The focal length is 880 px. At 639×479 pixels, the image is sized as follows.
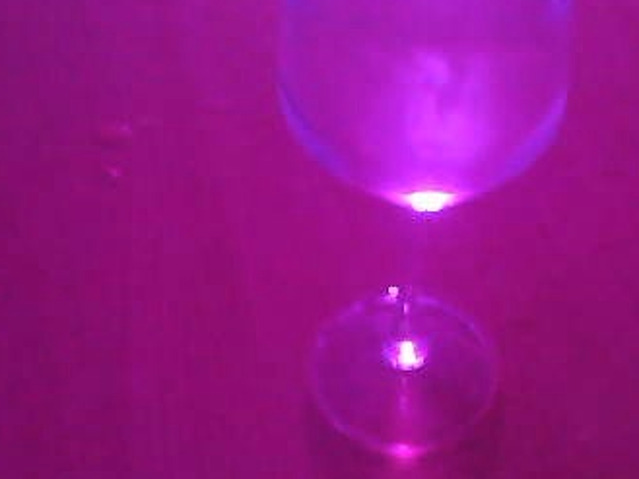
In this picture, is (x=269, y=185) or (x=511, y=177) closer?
(x=511, y=177)

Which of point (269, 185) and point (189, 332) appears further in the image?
point (269, 185)

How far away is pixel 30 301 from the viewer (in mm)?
377

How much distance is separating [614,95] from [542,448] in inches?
8.18

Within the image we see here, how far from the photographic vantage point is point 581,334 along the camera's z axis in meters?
0.35

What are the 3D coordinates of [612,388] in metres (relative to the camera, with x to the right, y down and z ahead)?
(0.113, 0.058, 0.331)

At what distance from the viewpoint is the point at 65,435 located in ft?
1.10

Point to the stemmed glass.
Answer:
[422,64]

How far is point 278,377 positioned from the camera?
1.132 feet

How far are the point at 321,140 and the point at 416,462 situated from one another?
0.15 meters

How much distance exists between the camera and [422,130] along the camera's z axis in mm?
202

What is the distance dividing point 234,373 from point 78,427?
5.8 centimetres

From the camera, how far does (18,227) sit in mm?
403

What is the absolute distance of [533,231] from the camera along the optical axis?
1.262ft

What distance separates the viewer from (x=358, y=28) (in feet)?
0.62

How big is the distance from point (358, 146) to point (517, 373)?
16.4 centimetres

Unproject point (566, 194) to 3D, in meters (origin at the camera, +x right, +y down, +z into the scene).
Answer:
(0.114, -0.021, 0.399)

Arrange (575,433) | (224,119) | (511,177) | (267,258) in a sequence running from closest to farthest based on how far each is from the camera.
(511,177) → (575,433) → (267,258) → (224,119)
